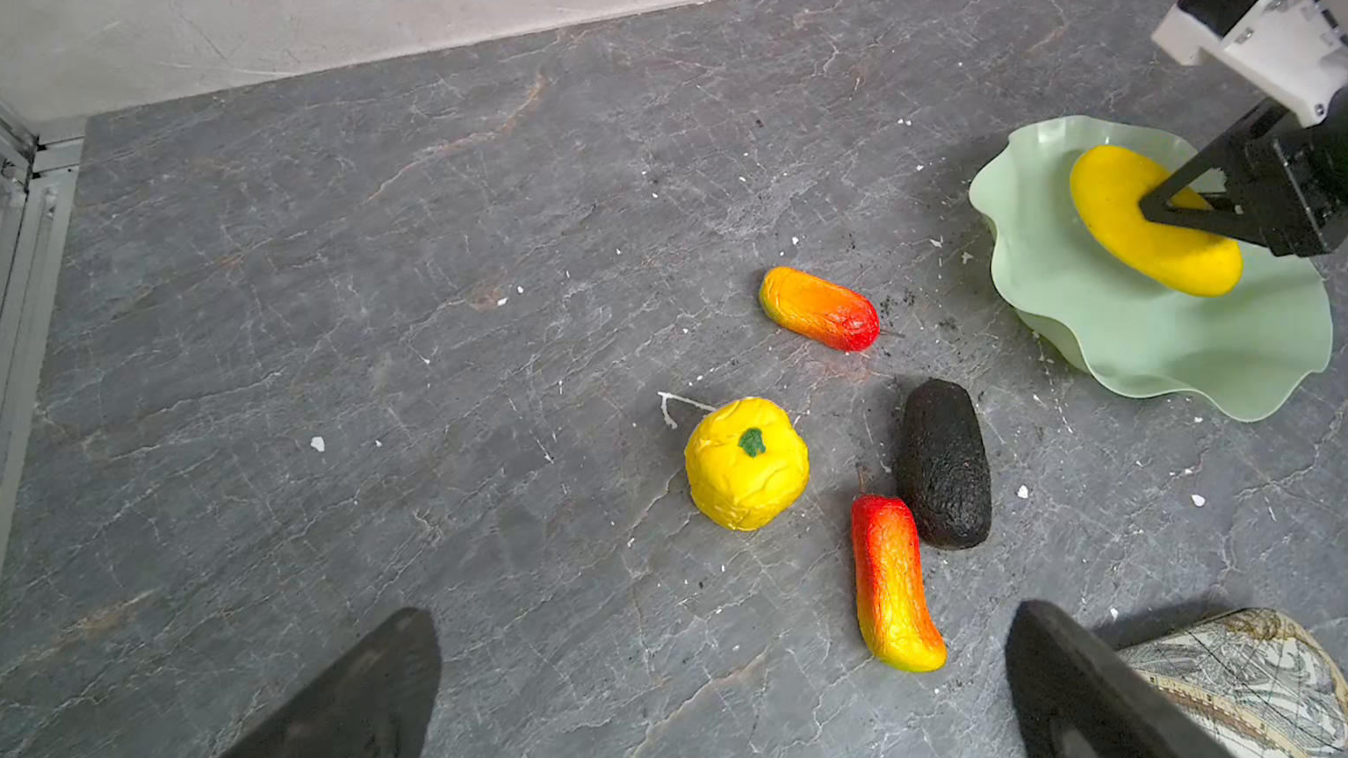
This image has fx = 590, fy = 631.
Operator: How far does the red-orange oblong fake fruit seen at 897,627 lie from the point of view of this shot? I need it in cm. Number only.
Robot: 29.3
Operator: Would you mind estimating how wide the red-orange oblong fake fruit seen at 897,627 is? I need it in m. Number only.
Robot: 0.033
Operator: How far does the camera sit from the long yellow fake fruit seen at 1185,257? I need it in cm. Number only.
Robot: 38.9
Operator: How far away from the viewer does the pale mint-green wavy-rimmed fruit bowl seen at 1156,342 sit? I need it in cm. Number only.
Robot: 41.5
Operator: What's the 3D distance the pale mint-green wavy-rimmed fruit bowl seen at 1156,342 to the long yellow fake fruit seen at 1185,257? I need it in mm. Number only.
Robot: 59
